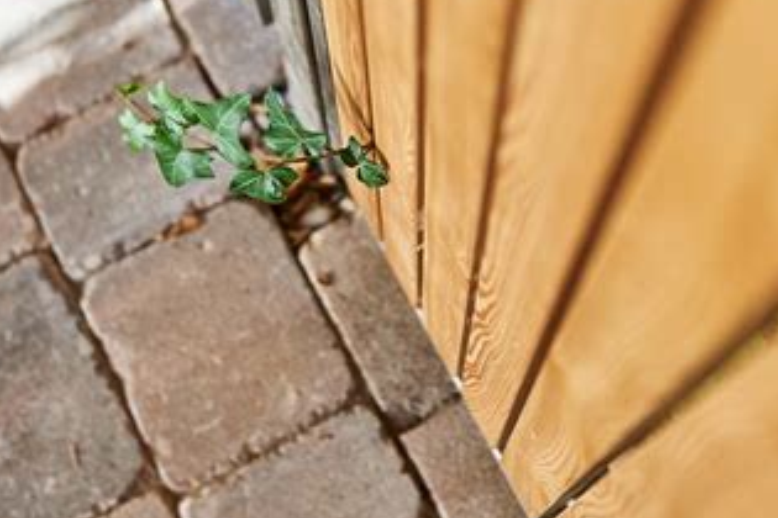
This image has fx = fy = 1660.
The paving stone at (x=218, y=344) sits 103.5 centimetres from the camera.
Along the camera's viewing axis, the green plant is 92.7 centimetres out.
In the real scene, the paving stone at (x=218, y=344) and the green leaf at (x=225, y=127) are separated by 17.5 centimetres, point to point.
